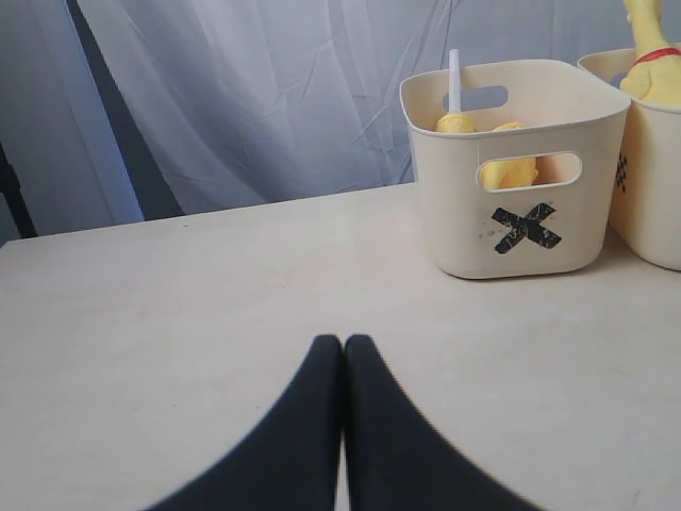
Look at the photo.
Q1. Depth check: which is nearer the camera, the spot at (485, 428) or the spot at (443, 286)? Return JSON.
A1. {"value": "spot at (485, 428)"}

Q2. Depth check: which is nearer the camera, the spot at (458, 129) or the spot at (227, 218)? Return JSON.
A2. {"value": "spot at (458, 129)"}

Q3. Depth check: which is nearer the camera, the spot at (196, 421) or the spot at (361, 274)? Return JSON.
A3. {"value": "spot at (196, 421)"}

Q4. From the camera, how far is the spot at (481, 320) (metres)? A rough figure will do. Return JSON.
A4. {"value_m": 0.43}

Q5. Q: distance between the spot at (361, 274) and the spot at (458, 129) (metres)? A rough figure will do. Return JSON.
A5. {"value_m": 0.19}

